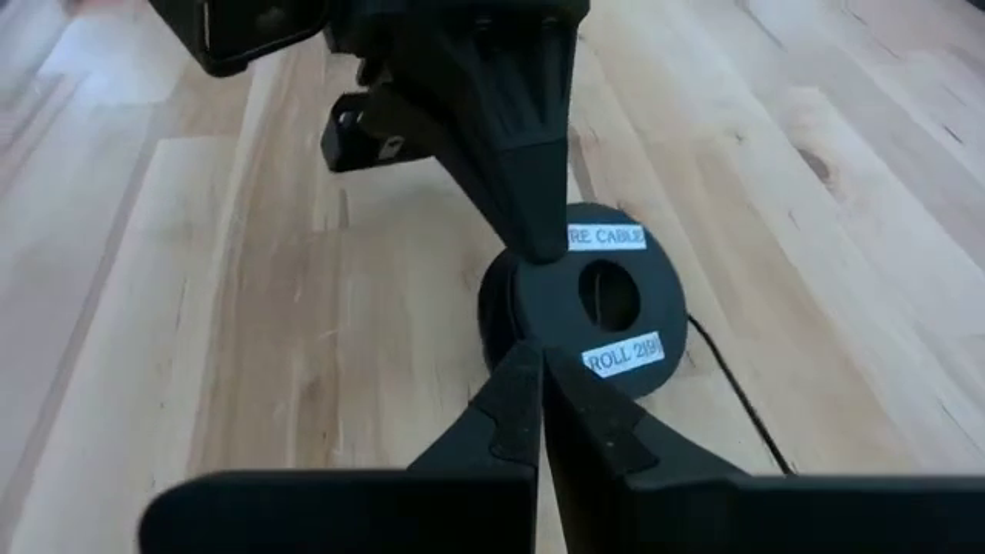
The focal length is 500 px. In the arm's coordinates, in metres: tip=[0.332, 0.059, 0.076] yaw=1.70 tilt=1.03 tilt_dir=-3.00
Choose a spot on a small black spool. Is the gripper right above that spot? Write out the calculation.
Small black spool: at (621, 291)
Where the gripper would land: (531, 478)
Gap right in the image: about 0.035 m
Gap up in the image: about 0.056 m
Image right, in the arm's axes = (cos(yaw), sin(yaw)) = (cos(1.70), sin(1.70)) = (-0.129, 0.992)
Image up, in the arm's axes = (-sin(yaw), cos(yaw)) = (-0.992, -0.129)
Move = gap right * image right + gap up * image up = 0.035 * (-0.129, 0.992) + 0.056 * (-0.992, -0.129) = (-0.060, 0.027) m
Target = tip + move = (0.332, 0.059) + (-0.060, 0.027) = (0.272, 0.086) m
Distance to move = sqrt((-0.060)^2 + 0.027^2) = 0.066 m
Lined up (within 0.02 m)? 0.066 >= 0.02, so no
